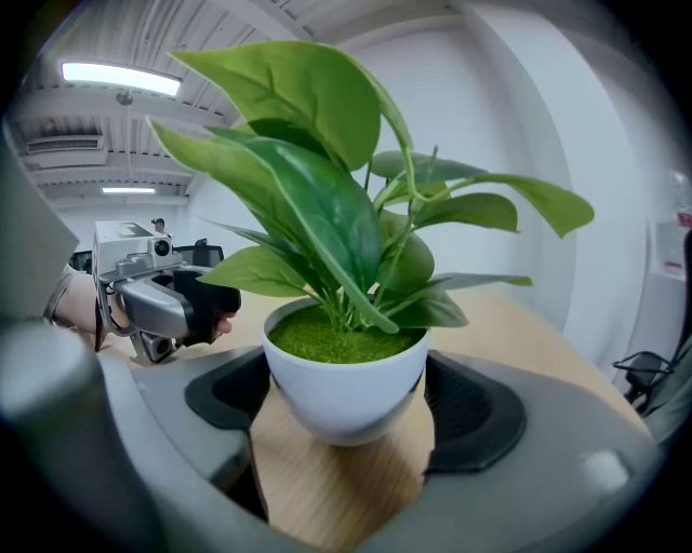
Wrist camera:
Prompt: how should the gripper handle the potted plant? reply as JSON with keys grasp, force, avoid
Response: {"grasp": "hold the pot from both sides and keep it upright", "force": "gentle but firm", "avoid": "pulling or crushing the leaves"}

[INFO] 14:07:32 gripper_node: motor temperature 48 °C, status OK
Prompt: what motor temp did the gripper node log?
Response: The gripper node logged a motor temperature of 48 °C.

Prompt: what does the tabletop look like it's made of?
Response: Wood or wood-effect laminate

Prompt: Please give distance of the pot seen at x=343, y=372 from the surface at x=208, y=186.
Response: Roughly 353.2 cm.

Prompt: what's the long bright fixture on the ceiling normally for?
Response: It's normally used to light the room.

